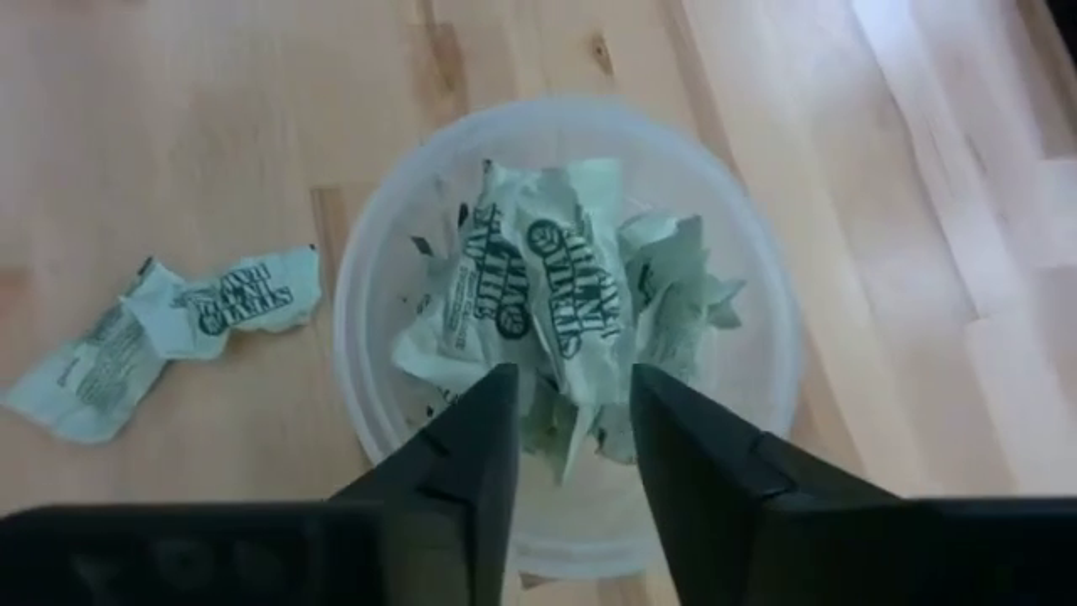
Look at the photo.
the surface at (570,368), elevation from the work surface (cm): 8.8
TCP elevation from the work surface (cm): 9.2
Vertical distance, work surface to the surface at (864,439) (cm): 0.0
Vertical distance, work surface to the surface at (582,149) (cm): 7.8
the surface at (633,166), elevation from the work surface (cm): 7.8
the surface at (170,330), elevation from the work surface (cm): 1.7
